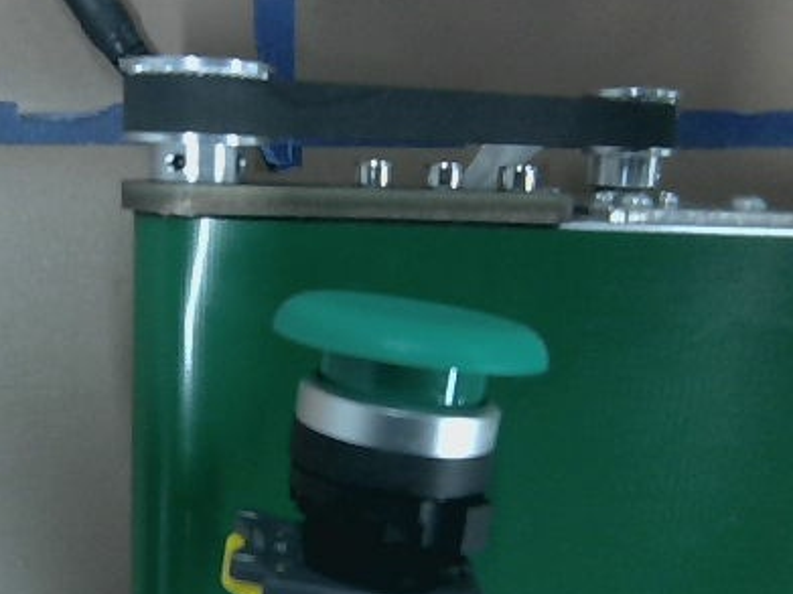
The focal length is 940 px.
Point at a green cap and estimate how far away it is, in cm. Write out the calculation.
Location: (390, 349)
Edge pixels: (278, 334), (541, 371)
Apparent span = √((541 − 278)² + (371 − 334)²) = 266 px
True span ≈ 4.0 cm
Depth = focal length × true span ÷ apparent span = 940 × 4.0 ÷ 266 = 14.1 cm
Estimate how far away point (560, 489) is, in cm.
19.0
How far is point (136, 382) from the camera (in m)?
0.18
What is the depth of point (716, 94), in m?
0.25
